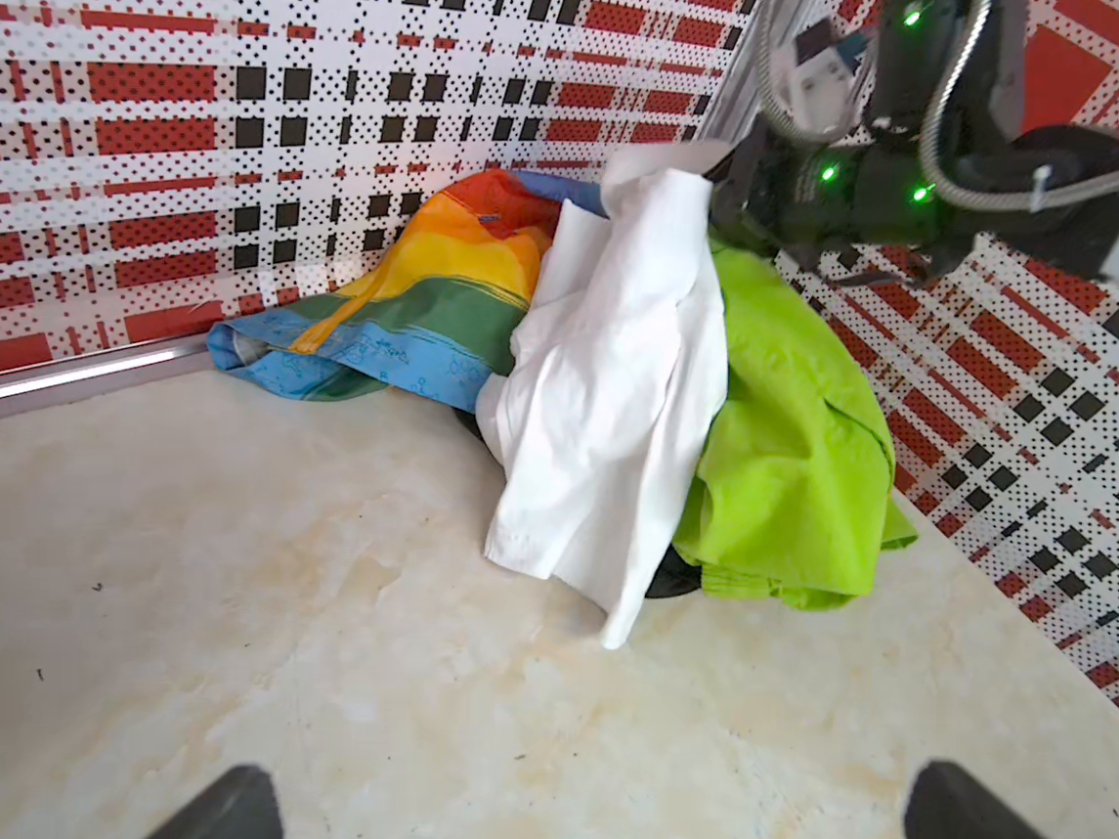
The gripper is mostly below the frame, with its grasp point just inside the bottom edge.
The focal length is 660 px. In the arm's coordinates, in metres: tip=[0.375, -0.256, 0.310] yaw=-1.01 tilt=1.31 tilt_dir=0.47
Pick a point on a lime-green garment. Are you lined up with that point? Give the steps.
Lime-green garment: at (790, 525)
Where the gripper would land if it went straight down: below the picture
Gap right in the picture ≈ 0.200 m
Gap up in the picture ≈ 0.241 m
Picture right, in the arm's axes = (cos(yaw), sin(yaw)) = (cos(-1.01), sin(-1.01)) = (0.532, -0.847)
Picture up, in the arm's axes = (-sin(yaw), cos(yaw)) = (0.847, 0.532)
Move = gap right × picture right + gap up × picture up = 0.200 × (0.532, -0.847) + 0.241 × (0.847, 0.532) = (0.311, -0.041) m
Goal = tip + move = (0.375, -0.256) + (0.311, -0.041) = (0.686, -0.297) m
Distance to move = √(0.311² + (-0.041)²) = 0.314 m
Lined up (within 0.02 m)? 0.314 ≥ 0.02, so no
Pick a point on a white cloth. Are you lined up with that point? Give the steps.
White cloth: at (608, 399)
Where the gripper would land if it went straight down: below the picture
Gap right in the picture ≈ 0.071 m
Gap up in the picture ≈ 0.298 m
Picture right, in the arm's axes = (cos(yaw), sin(yaw)) = (cos(-1.01), sin(-1.01)) = (0.532, -0.847)
Picture up, in the arm's axes = (-sin(yaw), cos(yaw)) = (0.847, 0.532)
Move = gap right × picture right + gap up × picture up = 0.071 × (0.532, -0.847) + 0.298 × (0.847, 0.532) = (0.290, 0.098) m
Goal = tip + move = (0.375, -0.256) + (0.290, 0.098) = (0.665, -0.158) m
Distance to move = √(0.290² + 0.098²) = 0.306 m
Lined up (within 0.02 m)? 0.306 ≥ 0.02, so no
